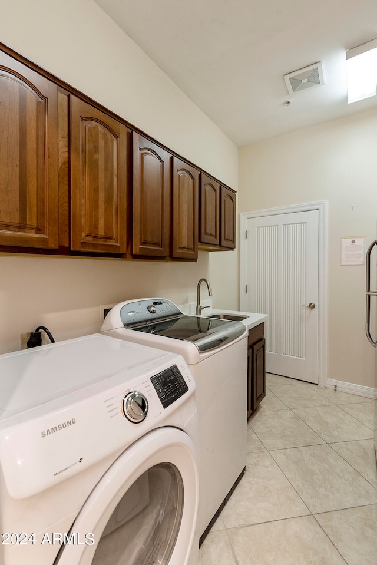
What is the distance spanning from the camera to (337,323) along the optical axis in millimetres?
2812

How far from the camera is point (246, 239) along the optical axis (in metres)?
3.39

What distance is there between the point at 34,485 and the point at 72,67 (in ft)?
6.19

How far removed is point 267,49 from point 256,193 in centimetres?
153

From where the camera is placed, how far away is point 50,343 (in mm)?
1329

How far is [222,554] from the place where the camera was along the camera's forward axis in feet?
4.01

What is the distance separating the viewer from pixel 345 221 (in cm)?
275

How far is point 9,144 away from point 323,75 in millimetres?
2445

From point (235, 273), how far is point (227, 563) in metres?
2.65

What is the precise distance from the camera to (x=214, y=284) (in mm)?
2938

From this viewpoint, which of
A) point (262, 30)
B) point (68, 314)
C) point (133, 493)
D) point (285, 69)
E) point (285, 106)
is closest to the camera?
point (133, 493)

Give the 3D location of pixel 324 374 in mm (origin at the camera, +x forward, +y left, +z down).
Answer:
(2881, -1509, 1017)

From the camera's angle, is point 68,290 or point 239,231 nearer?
point 68,290

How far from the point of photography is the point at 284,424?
2.22m

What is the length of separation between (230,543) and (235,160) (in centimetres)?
356

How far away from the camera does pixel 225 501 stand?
149cm

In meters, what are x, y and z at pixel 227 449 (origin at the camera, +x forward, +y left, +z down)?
(1.42, -0.21, 0.91)

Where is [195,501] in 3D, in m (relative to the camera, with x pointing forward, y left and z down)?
(0.97, -0.03, 0.82)

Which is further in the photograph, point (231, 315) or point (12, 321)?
point (231, 315)

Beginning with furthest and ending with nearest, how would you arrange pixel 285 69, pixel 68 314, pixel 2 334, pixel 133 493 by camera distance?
pixel 285 69, pixel 68 314, pixel 2 334, pixel 133 493

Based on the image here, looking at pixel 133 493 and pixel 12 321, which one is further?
pixel 12 321

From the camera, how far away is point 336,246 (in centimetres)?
280

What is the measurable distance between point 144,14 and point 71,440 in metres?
2.33
